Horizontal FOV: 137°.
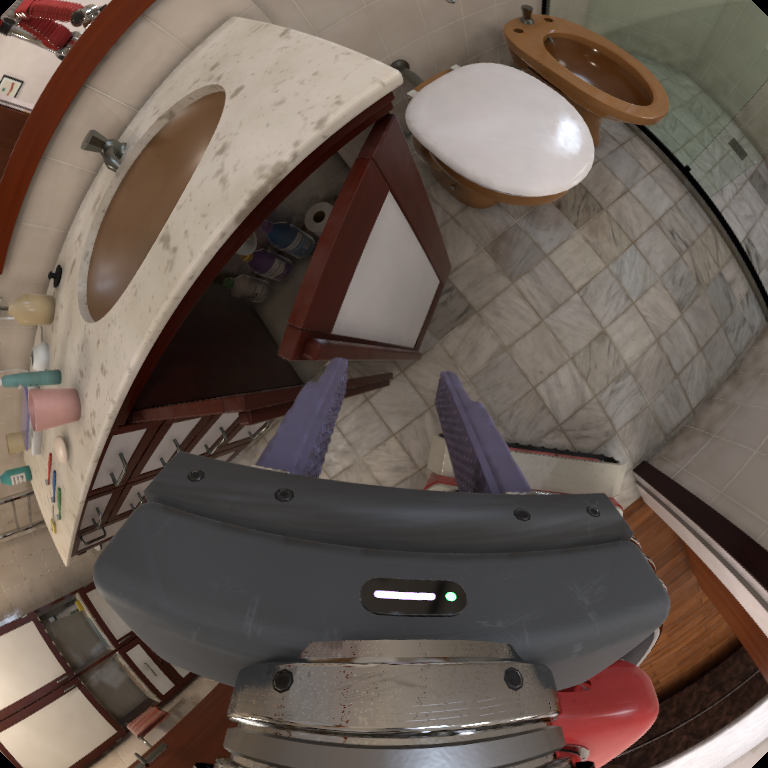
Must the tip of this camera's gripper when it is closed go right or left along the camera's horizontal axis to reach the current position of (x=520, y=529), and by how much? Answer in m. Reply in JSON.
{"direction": "right", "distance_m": 0.027}

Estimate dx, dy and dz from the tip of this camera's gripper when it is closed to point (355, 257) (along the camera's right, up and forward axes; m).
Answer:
(-0.039, 0.146, 0.144)

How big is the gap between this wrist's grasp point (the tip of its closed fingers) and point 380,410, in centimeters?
86.0

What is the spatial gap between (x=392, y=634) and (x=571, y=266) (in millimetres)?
1082

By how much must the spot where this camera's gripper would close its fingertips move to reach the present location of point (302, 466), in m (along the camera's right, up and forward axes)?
(-0.031, -0.028, -0.111)

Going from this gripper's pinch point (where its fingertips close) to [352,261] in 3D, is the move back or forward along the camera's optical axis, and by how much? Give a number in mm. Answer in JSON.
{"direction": "forward", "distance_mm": 142}

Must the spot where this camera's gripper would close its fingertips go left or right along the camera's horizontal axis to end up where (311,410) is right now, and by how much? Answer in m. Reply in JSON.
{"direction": "left", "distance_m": 0.036}

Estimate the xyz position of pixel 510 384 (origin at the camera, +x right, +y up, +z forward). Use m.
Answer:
(0.390, -0.002, 0.937)

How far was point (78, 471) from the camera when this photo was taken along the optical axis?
0.41m

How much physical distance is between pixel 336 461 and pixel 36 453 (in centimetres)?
104.0

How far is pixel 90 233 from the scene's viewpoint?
0.36 m

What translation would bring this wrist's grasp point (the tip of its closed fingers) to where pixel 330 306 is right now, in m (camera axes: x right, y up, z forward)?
(-0.066, 0.086, 0.142)

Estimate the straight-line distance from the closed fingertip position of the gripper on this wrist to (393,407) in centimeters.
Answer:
84.6

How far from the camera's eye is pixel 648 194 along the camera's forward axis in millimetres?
720

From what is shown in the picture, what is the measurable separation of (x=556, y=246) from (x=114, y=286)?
1166 mm

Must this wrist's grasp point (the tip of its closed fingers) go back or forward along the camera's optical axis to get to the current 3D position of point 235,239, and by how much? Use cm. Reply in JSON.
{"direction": "forward", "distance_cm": 9.0}

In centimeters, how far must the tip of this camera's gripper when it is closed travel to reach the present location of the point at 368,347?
27.3

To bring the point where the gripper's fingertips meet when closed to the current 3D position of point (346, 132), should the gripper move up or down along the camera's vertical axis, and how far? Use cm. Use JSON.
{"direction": "up", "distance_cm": 25.4}

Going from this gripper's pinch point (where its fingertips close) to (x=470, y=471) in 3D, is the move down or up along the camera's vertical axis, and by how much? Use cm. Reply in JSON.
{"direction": "down", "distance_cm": 3.5}

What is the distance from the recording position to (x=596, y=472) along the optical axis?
28.89 inches
